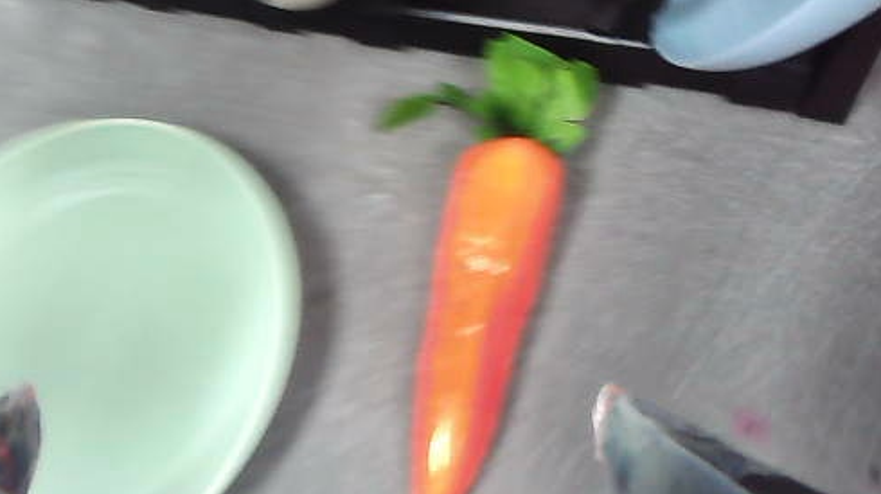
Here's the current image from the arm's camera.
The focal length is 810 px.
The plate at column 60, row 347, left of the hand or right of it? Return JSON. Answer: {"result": "left"}
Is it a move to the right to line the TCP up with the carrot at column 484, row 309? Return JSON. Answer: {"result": true}
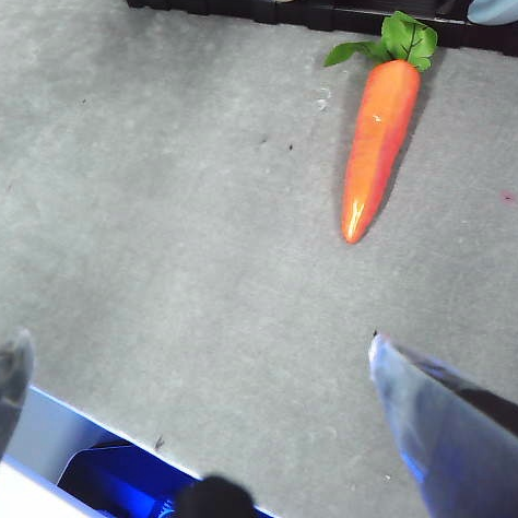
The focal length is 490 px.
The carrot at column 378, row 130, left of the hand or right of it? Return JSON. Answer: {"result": "right"}
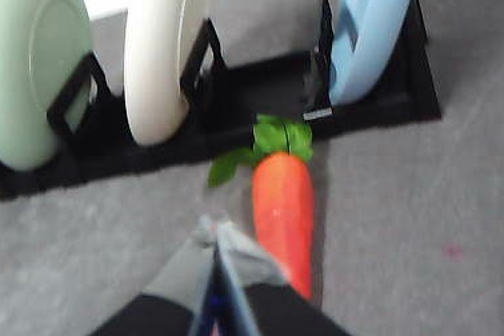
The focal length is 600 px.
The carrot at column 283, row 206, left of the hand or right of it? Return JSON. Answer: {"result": "right"}
